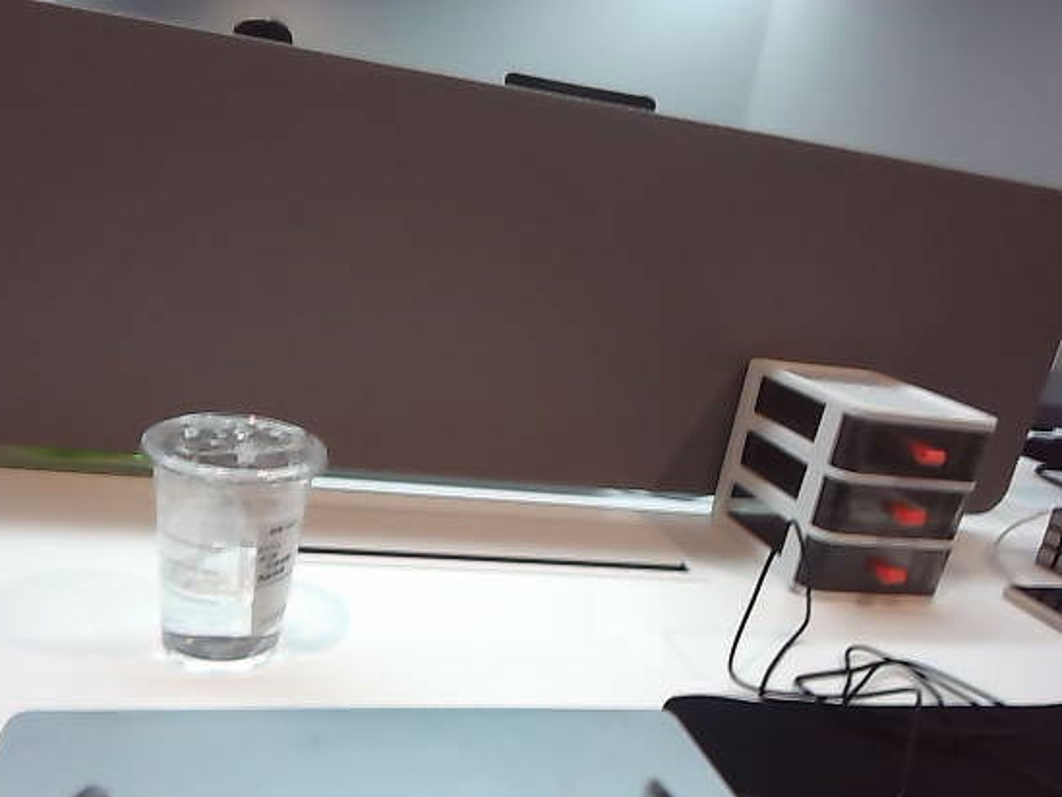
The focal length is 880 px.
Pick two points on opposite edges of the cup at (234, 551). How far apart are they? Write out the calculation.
True span ≈ 13.8 cm
Endpoints: (234, 414), (234, 660)
Apparent span = 660 - 414 = 246 px
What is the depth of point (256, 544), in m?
0.462
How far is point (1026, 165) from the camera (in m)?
2.191
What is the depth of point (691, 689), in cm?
54.3
